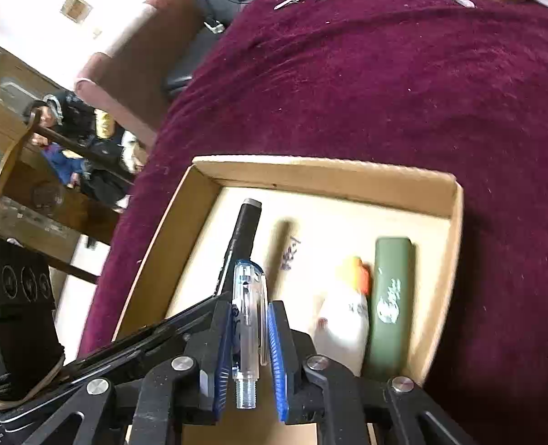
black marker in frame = yep
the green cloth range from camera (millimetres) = no green cloth in this image
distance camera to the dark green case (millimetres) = 124
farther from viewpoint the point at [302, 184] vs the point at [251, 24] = point at [251, 24]
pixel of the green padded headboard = no green padded headboard in view
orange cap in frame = yep
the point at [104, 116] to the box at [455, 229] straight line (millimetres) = 1677
